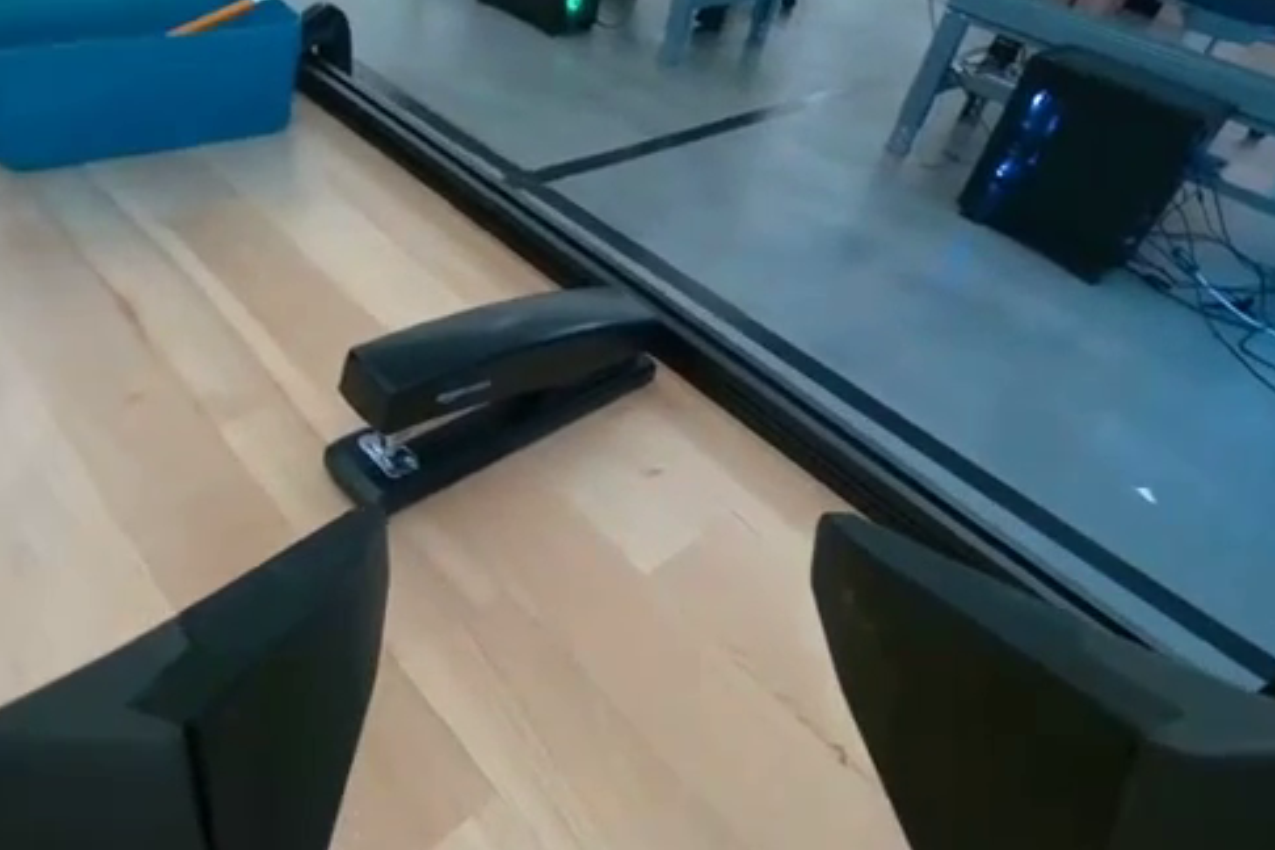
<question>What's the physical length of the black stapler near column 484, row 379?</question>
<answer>About 14.9 centimeters.</answer>
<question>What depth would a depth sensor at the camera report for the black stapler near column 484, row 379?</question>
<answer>About 31.7 centimeters.</answer>
